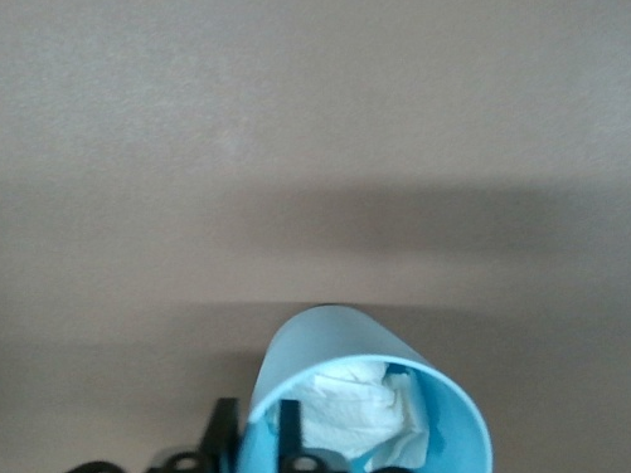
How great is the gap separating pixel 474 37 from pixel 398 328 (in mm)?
126

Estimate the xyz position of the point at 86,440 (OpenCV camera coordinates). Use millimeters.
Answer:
(-114, 101, 230)

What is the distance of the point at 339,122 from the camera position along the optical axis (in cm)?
20.7

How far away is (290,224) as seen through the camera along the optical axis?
21.4 cm

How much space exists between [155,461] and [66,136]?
158mm

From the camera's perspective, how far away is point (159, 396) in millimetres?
226

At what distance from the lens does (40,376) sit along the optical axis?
0.224m

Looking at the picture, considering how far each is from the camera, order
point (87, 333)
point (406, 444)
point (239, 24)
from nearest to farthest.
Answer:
point (406, 444) < point (239, 24) < point (87, 333)

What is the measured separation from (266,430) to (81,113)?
5.97 inches

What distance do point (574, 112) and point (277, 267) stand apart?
5.47 inches

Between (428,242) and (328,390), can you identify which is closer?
(328,390)

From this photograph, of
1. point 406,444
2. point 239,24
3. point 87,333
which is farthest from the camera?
point 87,333

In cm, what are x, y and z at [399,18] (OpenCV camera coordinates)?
(3.3, -8.7, 20.1)

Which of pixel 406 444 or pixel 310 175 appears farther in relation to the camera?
pixel 310 175

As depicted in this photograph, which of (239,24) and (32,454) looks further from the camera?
(32,454)

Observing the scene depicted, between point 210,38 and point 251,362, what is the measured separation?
142 mm

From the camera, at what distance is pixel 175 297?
8.60 inches

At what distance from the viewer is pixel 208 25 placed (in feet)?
0.656

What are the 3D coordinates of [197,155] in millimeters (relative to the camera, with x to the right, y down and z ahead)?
(-51, -35, 208)

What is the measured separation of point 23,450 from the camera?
0.230 metres

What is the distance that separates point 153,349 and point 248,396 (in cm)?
5.0

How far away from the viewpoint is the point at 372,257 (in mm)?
216

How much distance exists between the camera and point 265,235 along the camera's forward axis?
0.214m
